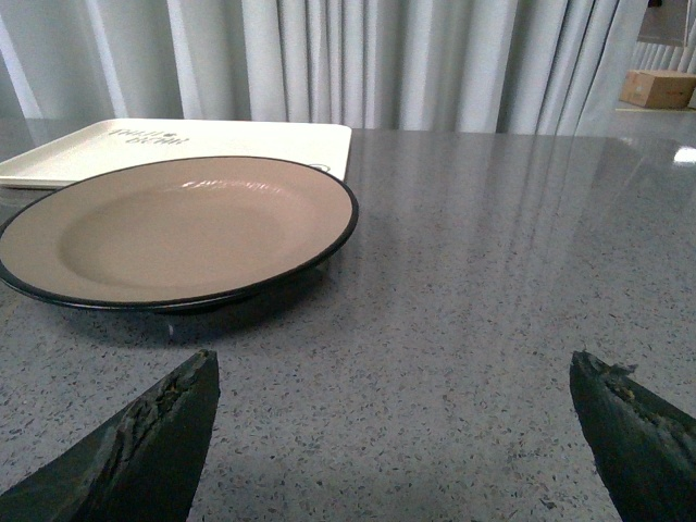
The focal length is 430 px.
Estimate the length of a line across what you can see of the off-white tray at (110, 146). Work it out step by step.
Actual span ~ 40.0 cm
Opposite edges: (21, 155), (348, 146)
Apparent span = sqrt((348 - 21)**2 + (155 - 146)**2) = 327 px
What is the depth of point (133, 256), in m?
0.296
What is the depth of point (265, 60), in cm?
65.0
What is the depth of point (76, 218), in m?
0.299
